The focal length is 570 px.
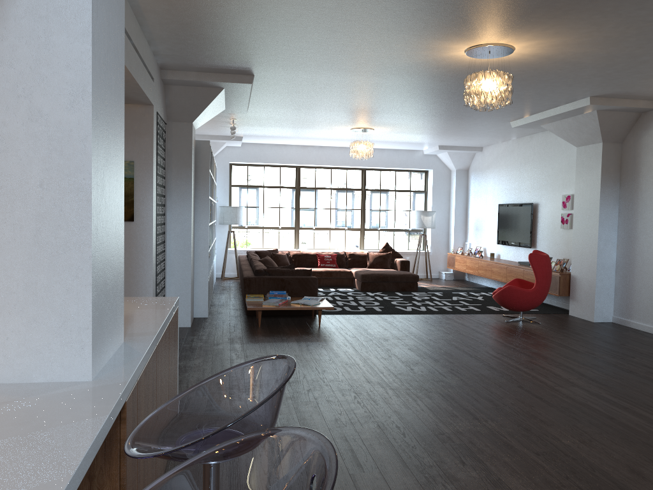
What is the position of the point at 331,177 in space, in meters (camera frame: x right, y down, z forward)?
(0.11, -1.59, 13.22)

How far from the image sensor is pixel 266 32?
4828 mm

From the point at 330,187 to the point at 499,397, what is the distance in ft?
30.0

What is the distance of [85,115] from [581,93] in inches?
256

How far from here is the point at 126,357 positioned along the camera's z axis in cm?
226

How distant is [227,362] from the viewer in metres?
5.49

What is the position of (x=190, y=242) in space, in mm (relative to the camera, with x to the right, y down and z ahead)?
(-1696, -28, 7045)

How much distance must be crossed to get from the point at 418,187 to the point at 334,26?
9.23 metres

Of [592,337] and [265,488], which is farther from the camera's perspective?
[592,337]

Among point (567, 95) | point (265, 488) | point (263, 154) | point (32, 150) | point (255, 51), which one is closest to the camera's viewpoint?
point (265, 488)

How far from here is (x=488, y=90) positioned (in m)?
5.05

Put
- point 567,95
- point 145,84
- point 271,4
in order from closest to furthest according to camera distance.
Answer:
point 271,4 → point 145,84 → point 567,95

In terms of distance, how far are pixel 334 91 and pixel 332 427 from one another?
14.9ft

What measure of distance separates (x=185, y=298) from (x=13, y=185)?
17.5ft

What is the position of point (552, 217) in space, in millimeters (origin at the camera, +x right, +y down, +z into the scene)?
(3862, -474, 9660)

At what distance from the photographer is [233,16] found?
4.47 m

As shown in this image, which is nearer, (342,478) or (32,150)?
(32,150)

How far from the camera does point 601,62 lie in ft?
18.2

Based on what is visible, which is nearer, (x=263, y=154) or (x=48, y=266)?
(x=48, y=266)

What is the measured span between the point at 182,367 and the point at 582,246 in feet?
19.9

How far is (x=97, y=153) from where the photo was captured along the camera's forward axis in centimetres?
198

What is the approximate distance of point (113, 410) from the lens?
170 cm

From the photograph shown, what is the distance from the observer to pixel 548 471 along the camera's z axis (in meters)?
3.26
